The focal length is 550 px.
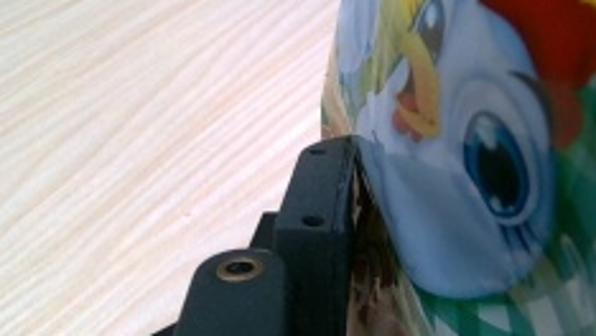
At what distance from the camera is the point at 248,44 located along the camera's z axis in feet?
0.972

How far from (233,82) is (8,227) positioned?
114 mm

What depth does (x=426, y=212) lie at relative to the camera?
0.251 ft

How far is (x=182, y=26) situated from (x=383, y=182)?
25.7 cm

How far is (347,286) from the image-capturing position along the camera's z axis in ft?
0.290

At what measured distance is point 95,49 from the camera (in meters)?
0.326

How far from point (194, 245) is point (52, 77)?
0.504 feet

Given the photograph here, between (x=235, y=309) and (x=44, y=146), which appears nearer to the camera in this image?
(x=235, y=309)

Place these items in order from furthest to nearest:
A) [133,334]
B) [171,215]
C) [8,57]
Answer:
[8,57]
[171,215]
[133,334]

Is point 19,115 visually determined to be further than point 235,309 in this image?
Yes

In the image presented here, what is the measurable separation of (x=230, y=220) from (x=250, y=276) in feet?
0.476

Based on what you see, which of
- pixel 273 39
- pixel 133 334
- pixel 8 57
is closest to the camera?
pixel 133 334

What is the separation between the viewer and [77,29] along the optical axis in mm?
344

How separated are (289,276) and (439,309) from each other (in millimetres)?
22

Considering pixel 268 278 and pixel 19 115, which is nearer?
pixel 268 278

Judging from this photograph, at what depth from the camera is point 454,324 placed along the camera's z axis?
7.3 centimetres

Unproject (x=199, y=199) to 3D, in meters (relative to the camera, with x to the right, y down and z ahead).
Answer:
(-0.038, 0.013, 0.233)

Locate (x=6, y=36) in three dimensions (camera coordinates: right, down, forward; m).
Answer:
(-0.168, -0.077, 0.357)

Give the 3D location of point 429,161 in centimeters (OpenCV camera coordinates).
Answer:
(1.8, -0.1, 7.5)

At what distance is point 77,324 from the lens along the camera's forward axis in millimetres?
208

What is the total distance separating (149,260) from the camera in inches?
8.63

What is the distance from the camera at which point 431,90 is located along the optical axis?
0.073m

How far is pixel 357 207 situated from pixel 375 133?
1.7cm
